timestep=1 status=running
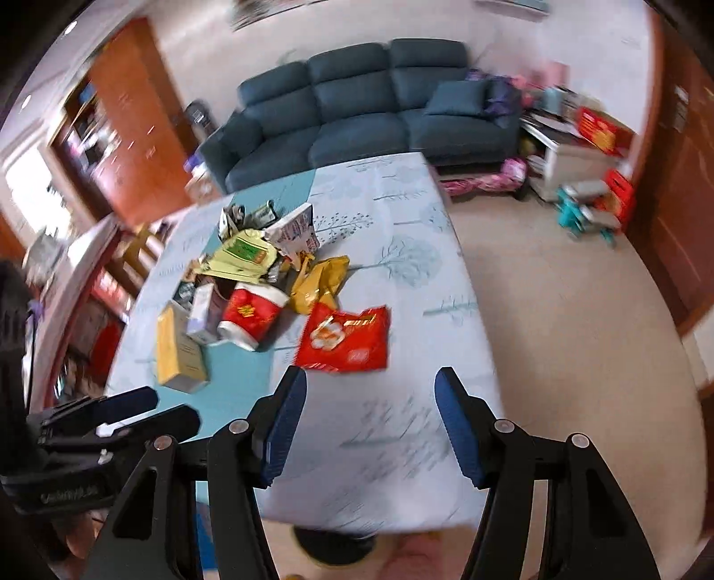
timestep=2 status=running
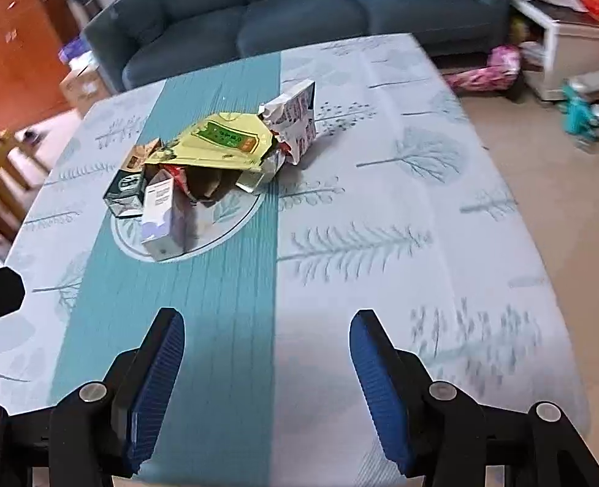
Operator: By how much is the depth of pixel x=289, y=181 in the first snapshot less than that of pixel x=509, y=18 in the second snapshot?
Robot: 90.5 cm
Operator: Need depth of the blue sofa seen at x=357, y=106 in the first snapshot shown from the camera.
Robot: 180.2 cm
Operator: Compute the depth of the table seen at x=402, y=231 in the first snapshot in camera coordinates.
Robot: 46.2 cm
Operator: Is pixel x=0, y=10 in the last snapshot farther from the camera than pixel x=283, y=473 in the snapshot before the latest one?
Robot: yes
